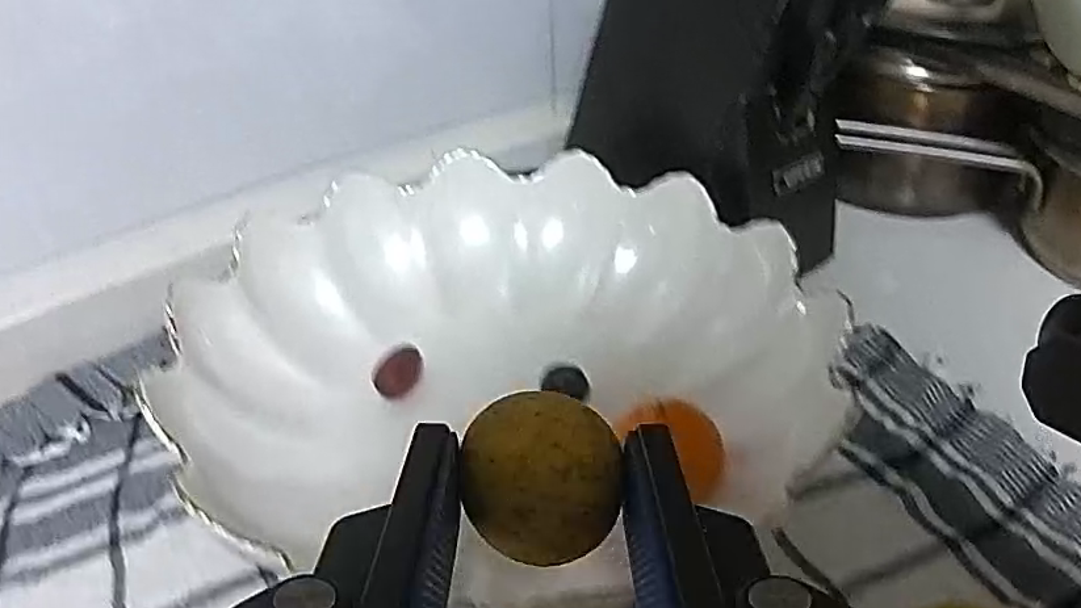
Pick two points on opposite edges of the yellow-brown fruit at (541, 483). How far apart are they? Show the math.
Physical span ~ 2.7 cm
Edge pixels: (541, 390), (541, 567)
Span in pixels = 567 - 390 = 177 px
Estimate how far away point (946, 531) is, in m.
0.29
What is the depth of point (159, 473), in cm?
32.6
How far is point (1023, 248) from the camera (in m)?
0.48
